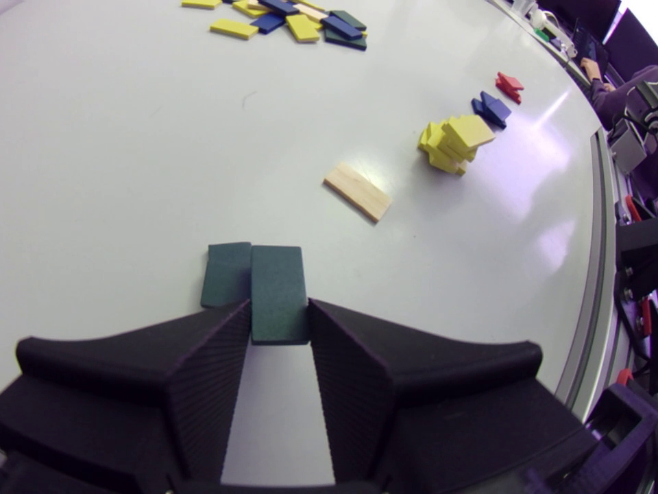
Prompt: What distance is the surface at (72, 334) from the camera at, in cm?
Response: Around 10.8 centimetres.

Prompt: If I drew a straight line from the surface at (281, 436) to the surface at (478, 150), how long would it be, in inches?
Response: Around 10.1 inches.

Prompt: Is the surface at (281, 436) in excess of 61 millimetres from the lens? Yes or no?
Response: Yes.

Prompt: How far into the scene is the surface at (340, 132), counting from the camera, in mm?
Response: Around 203 millimetres.

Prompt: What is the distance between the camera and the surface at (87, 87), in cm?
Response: Around 16.3 centimetres.

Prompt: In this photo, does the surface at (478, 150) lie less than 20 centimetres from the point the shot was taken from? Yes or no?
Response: No.

